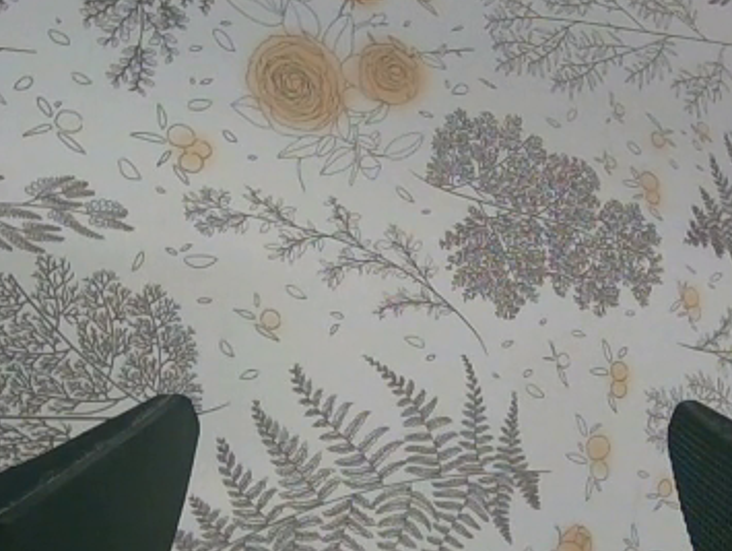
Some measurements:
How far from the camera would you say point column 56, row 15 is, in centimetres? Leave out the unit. 28.6
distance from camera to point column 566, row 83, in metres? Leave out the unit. 0.374
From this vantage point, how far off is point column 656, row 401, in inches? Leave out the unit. 14.3
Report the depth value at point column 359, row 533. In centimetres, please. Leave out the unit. 29.4
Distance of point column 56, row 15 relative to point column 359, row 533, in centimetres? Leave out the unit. 20.9
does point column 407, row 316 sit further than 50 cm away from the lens nope
